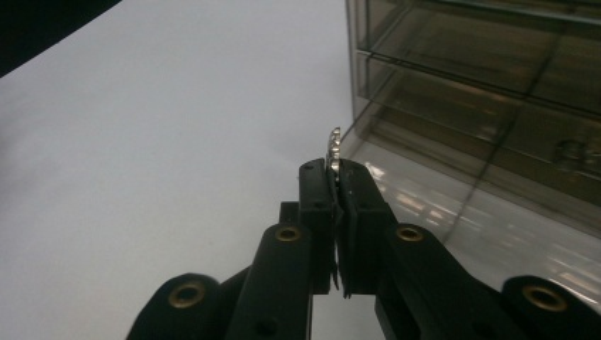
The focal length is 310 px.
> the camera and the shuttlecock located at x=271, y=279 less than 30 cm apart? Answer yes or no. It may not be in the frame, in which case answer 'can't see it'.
can't see it
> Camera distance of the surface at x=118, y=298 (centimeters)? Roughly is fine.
18 cm
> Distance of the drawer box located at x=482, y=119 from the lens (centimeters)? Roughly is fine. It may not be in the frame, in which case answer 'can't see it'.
14 cm
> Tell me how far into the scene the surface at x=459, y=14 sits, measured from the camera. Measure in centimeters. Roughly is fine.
12 cm
